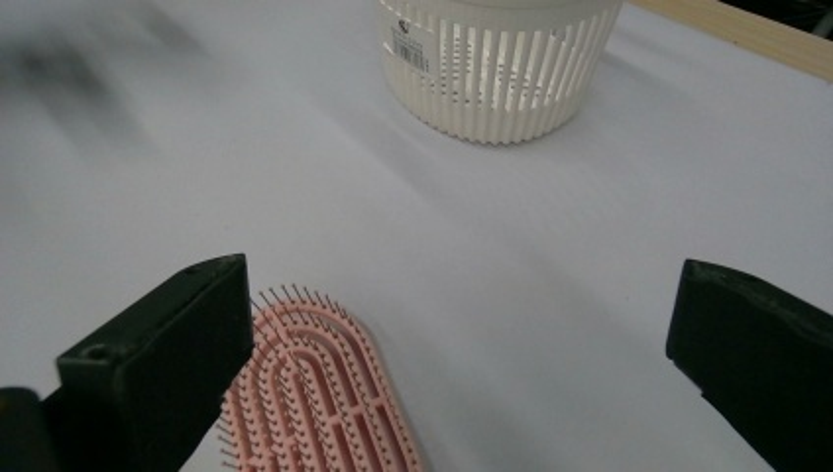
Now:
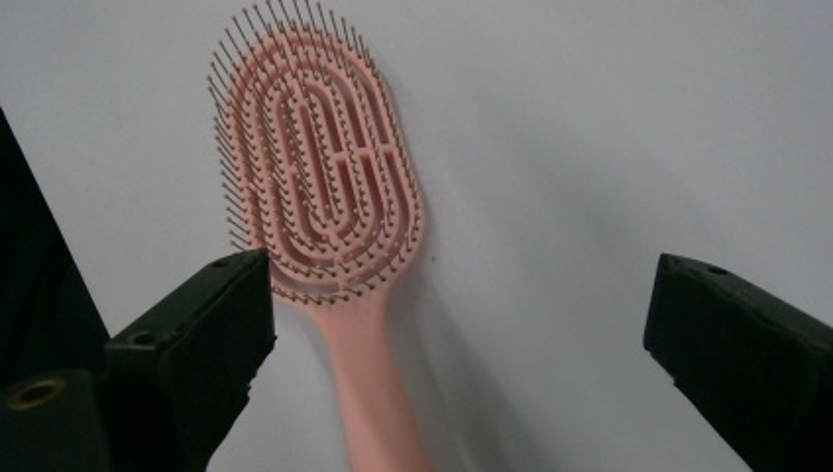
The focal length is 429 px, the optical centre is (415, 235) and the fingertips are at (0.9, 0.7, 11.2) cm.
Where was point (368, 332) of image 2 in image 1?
out of view
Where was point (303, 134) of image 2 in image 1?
[298, 402]
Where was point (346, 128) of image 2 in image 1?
[337, 390]
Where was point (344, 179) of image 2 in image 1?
[341, 445]
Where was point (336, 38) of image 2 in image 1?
[321, 305]
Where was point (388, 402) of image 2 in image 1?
out of view
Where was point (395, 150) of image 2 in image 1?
[386, 402]
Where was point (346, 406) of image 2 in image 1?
out of view
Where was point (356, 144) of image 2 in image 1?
[349, 404]
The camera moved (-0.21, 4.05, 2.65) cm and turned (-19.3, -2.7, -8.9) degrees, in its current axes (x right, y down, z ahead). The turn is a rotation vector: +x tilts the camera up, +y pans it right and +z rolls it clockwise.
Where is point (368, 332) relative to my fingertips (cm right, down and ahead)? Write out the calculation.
Same point in image 1: out of view, so can't triangulate
Depth by eye ≈ 15.0 cm
Right of the camera = (x − centre x) × depth / focal length = (368 − 415) × 15.0 / 429 = -1.6 cm
Down from the camera = (y − centre y) × depth / focal length = (332 − 235) × 15.0 / 429 = 3.4 cm
Offset = (right, down, depth) − fingertips = (-1.6, 3.4, 15.0) − (0.9, 0.7, 11.2) = (-2.5, 2.7, 3.8) cm
Would the fingertips close on that exact spot? no
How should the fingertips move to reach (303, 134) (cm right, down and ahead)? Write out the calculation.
Same point in image 1: (298, 402)
Lens distortion: small
Without the rotation = (298, 402) rotated by (19.3, 2.7, 8.9) degrees = (314, 233)
Shift in y = 233 − 134 = 99 px
Pixels from centre = 233 − 235 = -2 px
Depth = (focal length × move down − pixels from centre × move ahead) / shift = (429 × 4.05 − (-2) × 2.65) / 99 = (1737.45 − (-5.3)) / 99 = 1742.75 / 99 = 17.6 cm
Right of the camera = (x − centre x) × depth / focal length = (303 − 415) × 17.6 / 429 = -4.6 cm
Down from the camera = (y − centre y) × depth / focal length = (134 − 235) × 17.6 / 429 = -4.1 cm
Offset = (right, down, depth) − fingertips = (-4.6, -4.1, 17.6) − (0.9, 0.7, 11.2) = (-5.5, -4.8, 6.4) cm
Would the fingertips close on that exact spot? no
